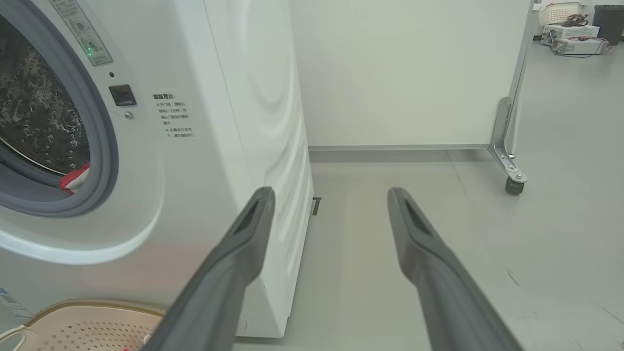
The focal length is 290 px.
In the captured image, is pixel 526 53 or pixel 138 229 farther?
pixel 526 53

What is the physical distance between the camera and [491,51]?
0.730 m

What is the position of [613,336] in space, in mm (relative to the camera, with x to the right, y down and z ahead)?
(531, 284, 470)

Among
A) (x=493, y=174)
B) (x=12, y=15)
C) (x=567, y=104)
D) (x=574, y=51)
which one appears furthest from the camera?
(x=574, y=51)

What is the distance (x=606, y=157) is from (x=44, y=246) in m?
1.497

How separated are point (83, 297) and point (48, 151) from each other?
25.9 centimetres

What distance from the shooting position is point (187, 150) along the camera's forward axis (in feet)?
0.992

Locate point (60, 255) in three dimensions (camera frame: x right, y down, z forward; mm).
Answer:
(-387, 124, 445)

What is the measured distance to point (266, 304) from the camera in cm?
45.1

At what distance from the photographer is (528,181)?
859 mm

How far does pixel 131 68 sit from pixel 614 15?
312.5 centimetres

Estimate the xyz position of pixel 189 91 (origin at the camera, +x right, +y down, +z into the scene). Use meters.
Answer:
(-0.112, -0.077, 0.267)

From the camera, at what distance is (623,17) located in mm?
1913

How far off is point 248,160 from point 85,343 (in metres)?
0.469

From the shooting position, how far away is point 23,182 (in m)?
0.436

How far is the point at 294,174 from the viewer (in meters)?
0.609

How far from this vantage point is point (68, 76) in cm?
28.4

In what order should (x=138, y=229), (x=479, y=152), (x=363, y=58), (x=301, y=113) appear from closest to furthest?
1. (x=138, y=229)
2. (x=301, y=113)
3. (x=363, y=58)
4. (x=479, y=152)

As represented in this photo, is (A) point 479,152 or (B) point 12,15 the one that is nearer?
(B) point 12,15

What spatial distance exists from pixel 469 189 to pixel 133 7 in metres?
0.899

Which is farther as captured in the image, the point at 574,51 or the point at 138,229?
the point at 574,51

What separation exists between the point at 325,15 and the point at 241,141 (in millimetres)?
561

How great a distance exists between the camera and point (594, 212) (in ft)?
2.360
